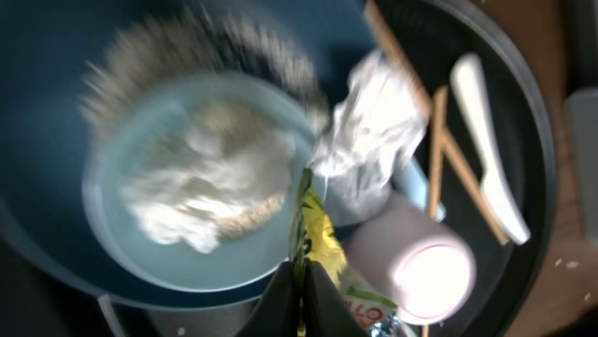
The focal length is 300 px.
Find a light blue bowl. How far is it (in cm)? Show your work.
Pixel: (171, 266)
Opposite edges: (169, 287), (219, 74)
Span in pixels = √((219 − 169)² + (287 − 74)²) = 219 px
Actual span ≈ 12.4 cm
Depth = focal length × actual span / span in pixels = 300 × 12.4 / 219 = 17.0 cm
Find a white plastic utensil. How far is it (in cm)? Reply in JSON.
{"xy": [468, 82], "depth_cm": 23.1}
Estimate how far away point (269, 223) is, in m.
0.208
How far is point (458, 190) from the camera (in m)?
0.253
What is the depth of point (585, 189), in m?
0.283
